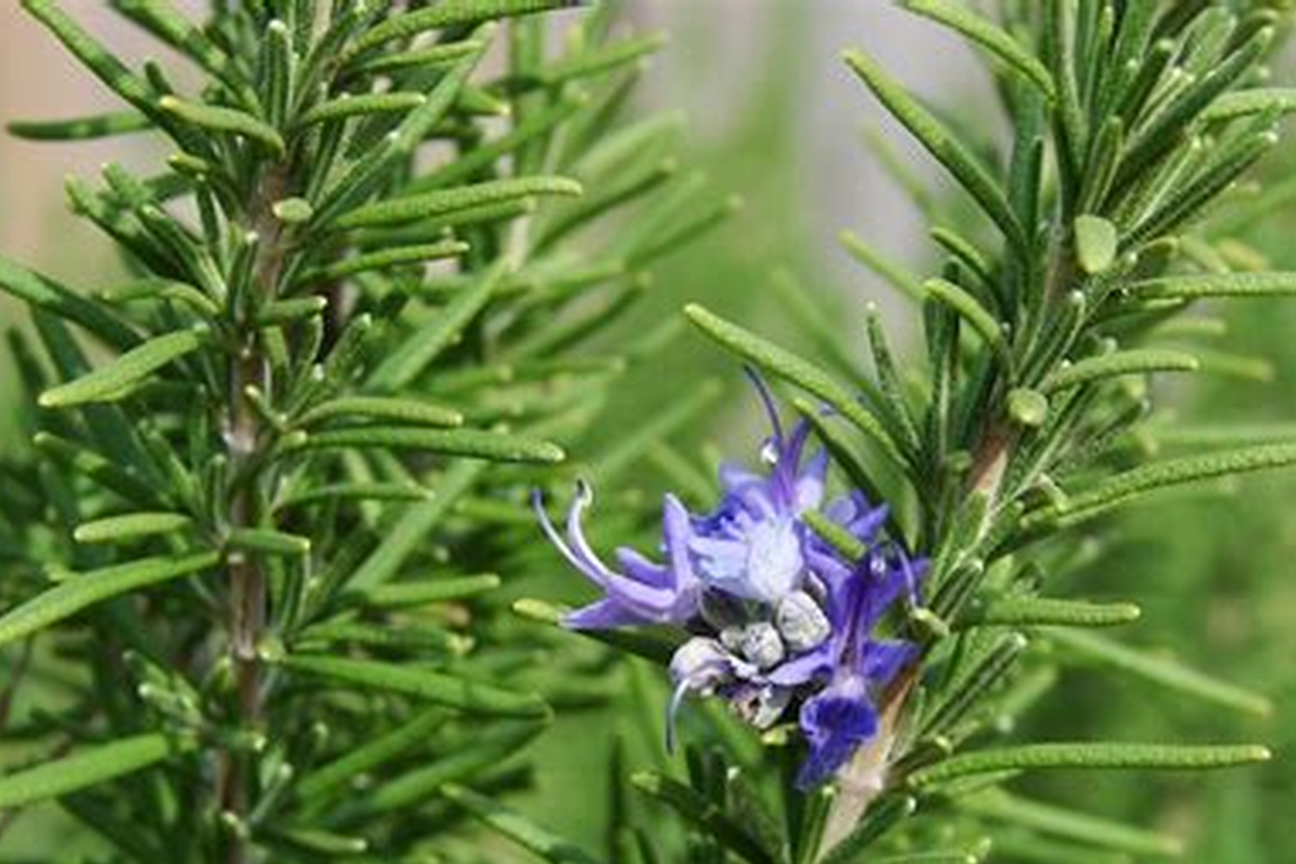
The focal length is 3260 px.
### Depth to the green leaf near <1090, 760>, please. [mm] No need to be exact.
204

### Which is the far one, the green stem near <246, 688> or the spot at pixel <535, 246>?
spot at pixel <535, 246>

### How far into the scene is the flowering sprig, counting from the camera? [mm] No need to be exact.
201

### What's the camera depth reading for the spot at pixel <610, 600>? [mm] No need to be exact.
204

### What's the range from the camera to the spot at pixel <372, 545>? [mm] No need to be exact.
237

